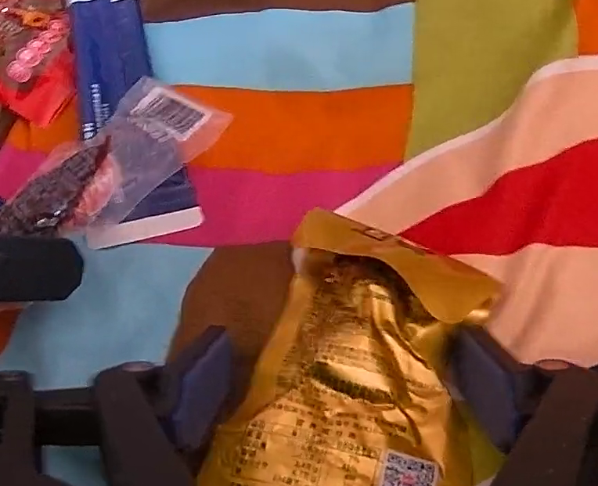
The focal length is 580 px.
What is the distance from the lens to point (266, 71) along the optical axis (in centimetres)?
24.5

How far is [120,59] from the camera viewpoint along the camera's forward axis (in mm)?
249

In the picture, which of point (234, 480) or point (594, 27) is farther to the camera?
point (594, 27)

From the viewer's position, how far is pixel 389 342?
13.1 cm

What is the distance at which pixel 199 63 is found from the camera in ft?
0.822

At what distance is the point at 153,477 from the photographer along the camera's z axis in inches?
2.57

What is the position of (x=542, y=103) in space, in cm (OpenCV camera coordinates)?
(9.1, -5.2, 20.1)

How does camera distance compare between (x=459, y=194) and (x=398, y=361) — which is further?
(x=459, y=194)

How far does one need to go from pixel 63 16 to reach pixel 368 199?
19.0cm

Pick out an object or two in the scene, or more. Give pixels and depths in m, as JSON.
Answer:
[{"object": "crumpled gold packet", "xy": [354, 364], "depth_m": 0.128}, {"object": "striped cartoon bedspread", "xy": [495, 35], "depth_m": 0.224}]

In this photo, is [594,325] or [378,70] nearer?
[594,325]

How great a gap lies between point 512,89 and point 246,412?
0.165 metres

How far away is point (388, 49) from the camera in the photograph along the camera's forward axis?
0.235 m

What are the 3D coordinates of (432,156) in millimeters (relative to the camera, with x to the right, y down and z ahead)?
(50, -32, 214)

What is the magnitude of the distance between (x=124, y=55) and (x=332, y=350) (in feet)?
0.606

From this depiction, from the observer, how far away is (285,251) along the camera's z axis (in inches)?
7.72

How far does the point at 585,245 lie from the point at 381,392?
0.091 meters

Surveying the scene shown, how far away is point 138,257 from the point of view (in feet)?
0.665
